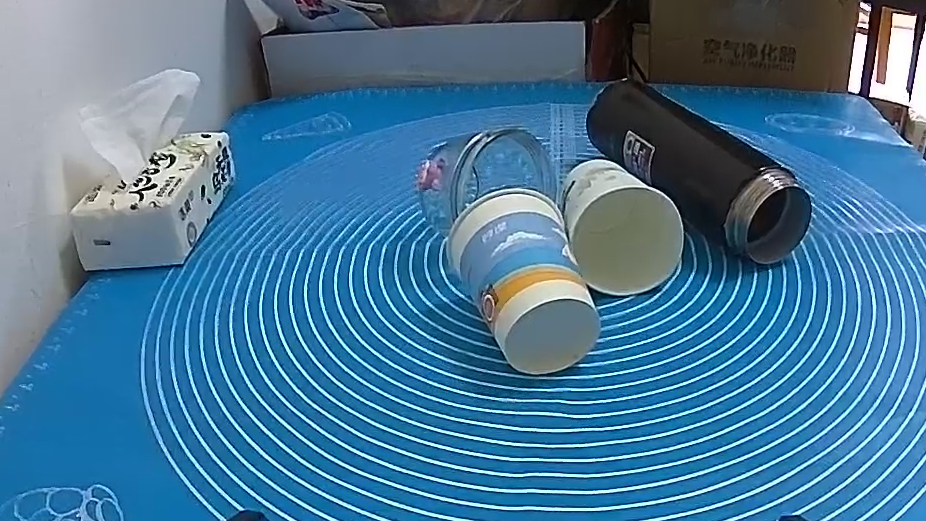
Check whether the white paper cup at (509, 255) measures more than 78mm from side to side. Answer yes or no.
No.

